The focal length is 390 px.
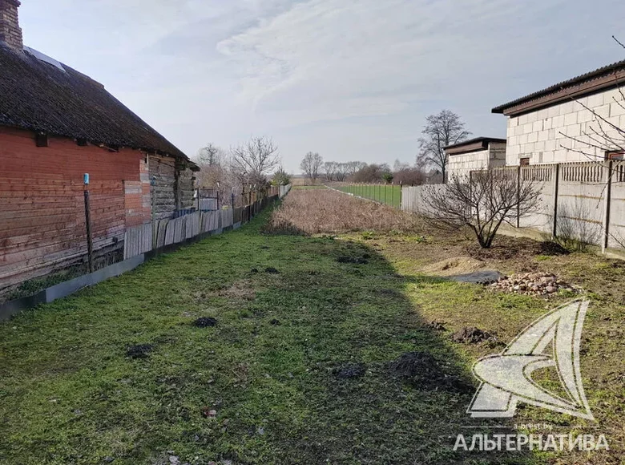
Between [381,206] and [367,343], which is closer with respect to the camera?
[367,343]

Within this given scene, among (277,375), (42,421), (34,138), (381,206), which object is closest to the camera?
(42,421)

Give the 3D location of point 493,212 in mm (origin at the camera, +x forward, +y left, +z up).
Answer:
(9578, -4449, 483)

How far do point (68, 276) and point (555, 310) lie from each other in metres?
8.40

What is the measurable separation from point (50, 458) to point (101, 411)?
1.79ft

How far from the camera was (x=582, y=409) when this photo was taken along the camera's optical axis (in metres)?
2.96

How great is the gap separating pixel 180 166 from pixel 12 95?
886 cm

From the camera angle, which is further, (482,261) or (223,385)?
(482,261)

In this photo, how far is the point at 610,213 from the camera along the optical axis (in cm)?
726

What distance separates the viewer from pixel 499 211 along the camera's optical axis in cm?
973

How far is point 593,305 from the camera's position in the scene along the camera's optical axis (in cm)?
516

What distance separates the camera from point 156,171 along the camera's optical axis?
13312mm

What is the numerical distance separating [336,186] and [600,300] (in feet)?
175

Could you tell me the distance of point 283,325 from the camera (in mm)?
5012

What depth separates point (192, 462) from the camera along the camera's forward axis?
98.0 inches

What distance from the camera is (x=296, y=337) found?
4.61 meters

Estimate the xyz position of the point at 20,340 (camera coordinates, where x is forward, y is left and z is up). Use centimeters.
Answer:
(449, 337, -124)

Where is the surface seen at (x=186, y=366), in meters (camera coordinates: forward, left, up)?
(3.83, 1.24, -1.32)

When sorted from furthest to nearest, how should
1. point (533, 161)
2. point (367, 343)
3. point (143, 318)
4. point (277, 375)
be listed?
point (533, 161), point (143, 318), point (367, 343), point (277, 375)

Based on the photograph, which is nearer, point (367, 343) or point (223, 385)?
point (223, 385)

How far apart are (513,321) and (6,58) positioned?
36.3 ft

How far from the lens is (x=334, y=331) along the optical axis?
15.7ft

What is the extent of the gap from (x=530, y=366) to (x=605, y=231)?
5307mm
